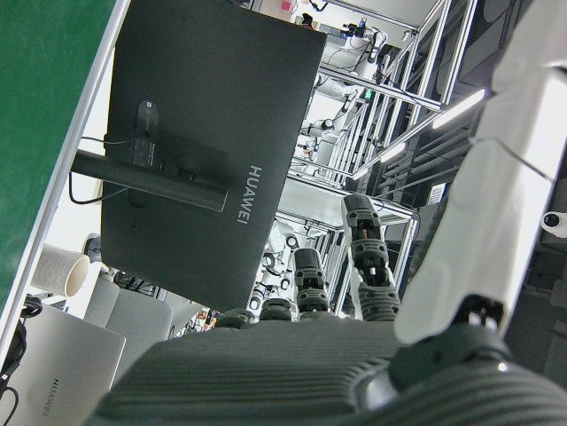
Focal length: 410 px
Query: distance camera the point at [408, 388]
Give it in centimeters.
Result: That's 7.2 centimeters.
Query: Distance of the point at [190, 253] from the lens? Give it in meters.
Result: Roughly 0.755 meters.
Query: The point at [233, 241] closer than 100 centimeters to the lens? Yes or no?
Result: yes
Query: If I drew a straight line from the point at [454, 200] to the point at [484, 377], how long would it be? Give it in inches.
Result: Just about 1.2 inches.
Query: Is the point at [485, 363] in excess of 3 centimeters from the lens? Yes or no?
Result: yes
